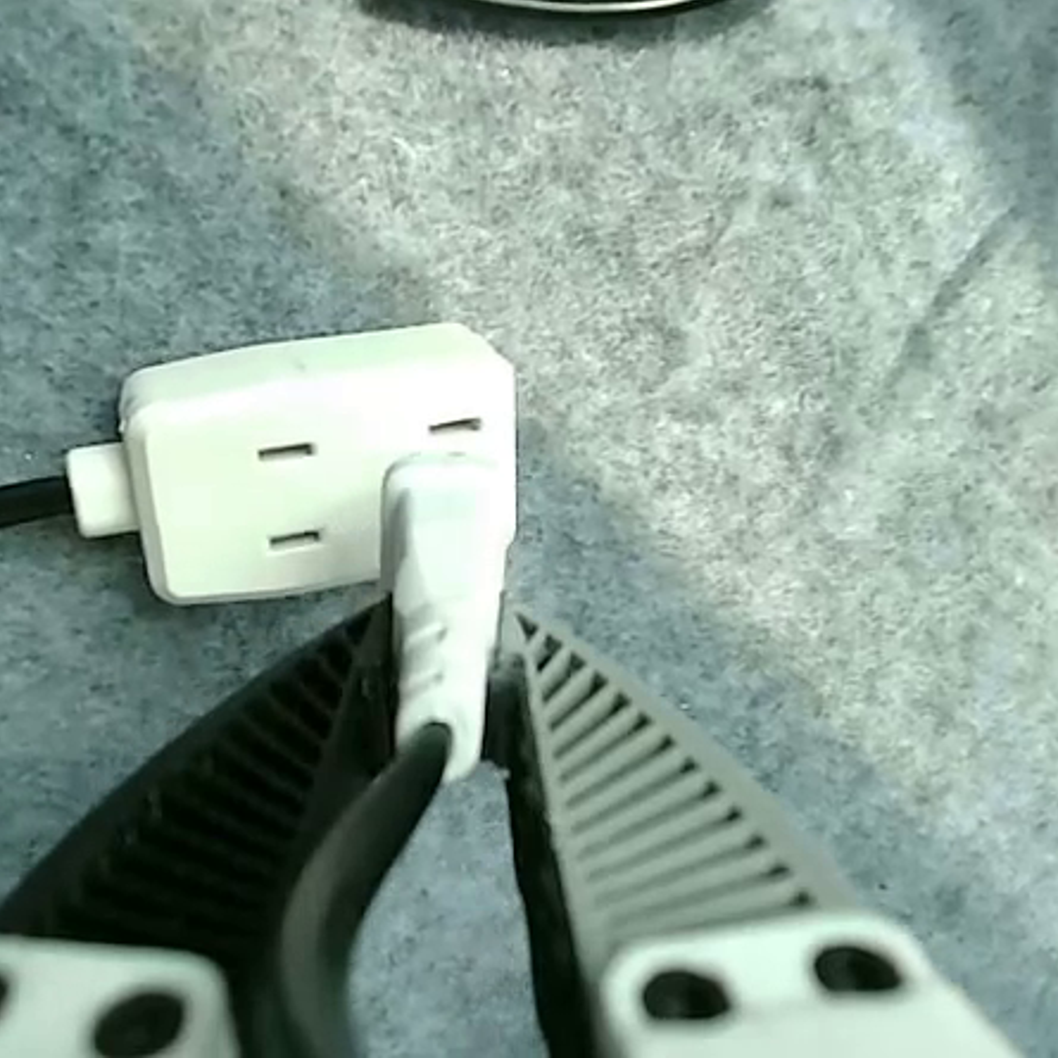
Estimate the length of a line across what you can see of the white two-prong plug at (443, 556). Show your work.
Actual size ≈ 3.2 cm
Endpoints: (436, 721), (448, 452)
Size in pixels = √((448 - 436)² + (721 - 452)²) = 269 px
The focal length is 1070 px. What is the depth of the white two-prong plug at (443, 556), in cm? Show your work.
Depth = focal length × actual size / size in pixels = 1070 × 3.2 / 269 = 12.7 cm
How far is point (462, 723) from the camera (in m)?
0.116
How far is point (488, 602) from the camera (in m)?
0.123
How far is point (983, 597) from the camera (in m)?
0.211
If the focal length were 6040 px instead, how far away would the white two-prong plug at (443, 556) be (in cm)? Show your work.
Depth = focal length × actual size / size in pixels = 6040 × 3.2 / 269 = 71.9 cm
